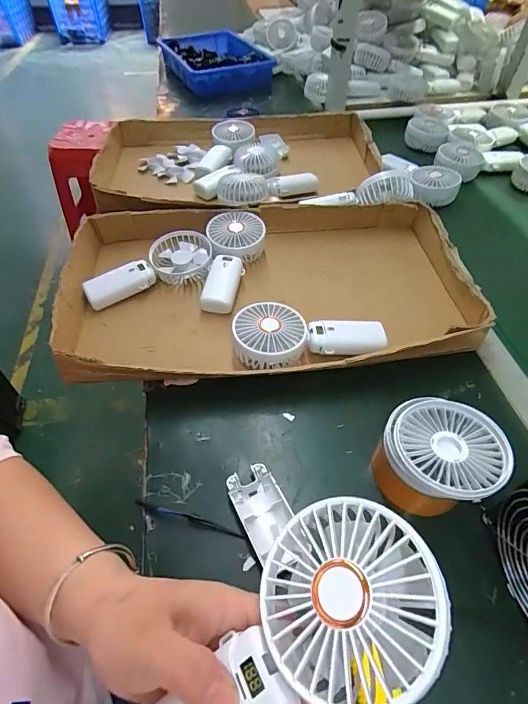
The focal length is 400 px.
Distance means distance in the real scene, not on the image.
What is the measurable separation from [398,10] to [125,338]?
1281mm

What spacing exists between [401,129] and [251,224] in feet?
1.78

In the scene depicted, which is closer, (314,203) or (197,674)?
(197,674)

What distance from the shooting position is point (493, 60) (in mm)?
979

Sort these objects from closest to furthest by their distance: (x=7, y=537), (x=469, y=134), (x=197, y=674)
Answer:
(x=197, y=674)
(x=7, y=537)
(x=469, y=134)

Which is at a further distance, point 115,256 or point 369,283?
point 369,283

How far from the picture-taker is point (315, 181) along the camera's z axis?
71.6 cm

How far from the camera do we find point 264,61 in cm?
112.5

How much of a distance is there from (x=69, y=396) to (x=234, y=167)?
0.96 metres

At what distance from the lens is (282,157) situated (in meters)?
0.83

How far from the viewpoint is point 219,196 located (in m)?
0.69

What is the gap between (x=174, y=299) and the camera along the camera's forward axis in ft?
1.85

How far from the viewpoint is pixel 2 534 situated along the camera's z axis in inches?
11.37

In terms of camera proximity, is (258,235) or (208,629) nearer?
(208,629)

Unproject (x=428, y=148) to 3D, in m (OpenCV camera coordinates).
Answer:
(0.354, -0.438, 0.863)

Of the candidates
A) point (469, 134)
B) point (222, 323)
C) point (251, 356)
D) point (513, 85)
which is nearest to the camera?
point (251, 356)

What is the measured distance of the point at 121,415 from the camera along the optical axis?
126.5 cm

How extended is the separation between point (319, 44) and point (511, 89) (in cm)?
50.2

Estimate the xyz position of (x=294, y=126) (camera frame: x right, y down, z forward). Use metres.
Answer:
(0.067, -0.496, 0.881)

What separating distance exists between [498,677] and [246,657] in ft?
0.76

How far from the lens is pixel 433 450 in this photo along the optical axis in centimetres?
32.9

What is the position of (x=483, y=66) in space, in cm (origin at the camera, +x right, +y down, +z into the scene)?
(55.6, -72.2, 101.3)

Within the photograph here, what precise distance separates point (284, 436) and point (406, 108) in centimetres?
89.8
